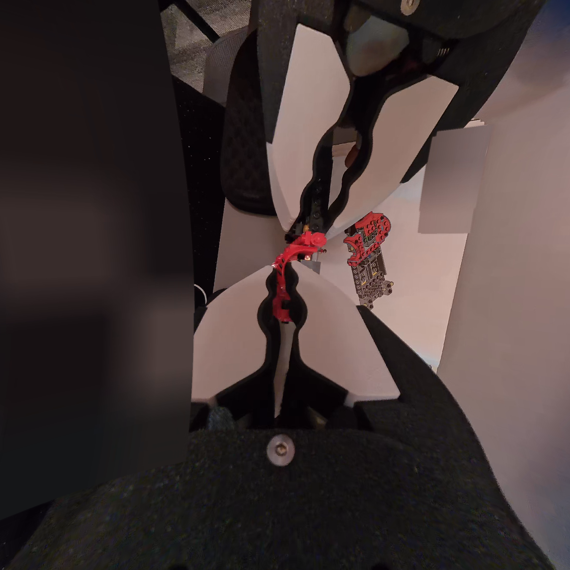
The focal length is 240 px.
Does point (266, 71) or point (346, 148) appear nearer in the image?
point (266, 71)

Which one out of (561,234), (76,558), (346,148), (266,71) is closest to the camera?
(76,558)

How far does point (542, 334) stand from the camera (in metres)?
0.169

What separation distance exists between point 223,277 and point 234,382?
276 millimetres

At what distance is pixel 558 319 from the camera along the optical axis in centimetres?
16.4

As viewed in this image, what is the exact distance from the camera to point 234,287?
4.18 inches

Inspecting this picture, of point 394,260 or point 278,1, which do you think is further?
point 394,260

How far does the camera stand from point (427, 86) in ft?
0.314

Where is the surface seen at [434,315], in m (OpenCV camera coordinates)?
(0.126, 0.026, 0.201)

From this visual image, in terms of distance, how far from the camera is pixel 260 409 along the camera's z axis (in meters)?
0.301

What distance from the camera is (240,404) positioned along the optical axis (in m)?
0.069

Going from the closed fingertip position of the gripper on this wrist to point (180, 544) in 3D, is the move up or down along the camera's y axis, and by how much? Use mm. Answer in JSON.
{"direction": "down", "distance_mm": 52}

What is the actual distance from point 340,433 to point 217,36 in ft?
3.668

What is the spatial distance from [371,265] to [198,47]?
177.8cm

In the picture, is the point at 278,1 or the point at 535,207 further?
the point at 535,207

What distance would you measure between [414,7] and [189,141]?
24.6 cm

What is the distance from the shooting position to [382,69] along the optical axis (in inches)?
4.52

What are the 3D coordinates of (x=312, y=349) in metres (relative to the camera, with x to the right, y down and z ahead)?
(0.009, 0.021, 0.076)

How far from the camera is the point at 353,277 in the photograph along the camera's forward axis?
233 millimetres

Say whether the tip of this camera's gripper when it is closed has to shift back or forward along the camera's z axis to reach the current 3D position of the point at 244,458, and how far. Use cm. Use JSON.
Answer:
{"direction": "back", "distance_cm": 9.5}

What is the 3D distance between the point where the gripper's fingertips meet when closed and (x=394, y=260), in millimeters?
122

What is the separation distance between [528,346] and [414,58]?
200mm

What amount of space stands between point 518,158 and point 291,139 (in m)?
0.171

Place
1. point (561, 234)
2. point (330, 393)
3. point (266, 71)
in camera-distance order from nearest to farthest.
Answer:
point (330, 393)
point (266, 71)
point (561, 234)

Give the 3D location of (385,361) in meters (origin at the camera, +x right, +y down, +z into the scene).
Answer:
(0.031, 0.023, 0.073)

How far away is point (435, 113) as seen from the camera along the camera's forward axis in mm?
102

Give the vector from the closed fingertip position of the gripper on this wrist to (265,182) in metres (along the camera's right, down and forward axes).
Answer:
(-0.020, -0.101, 0.114)
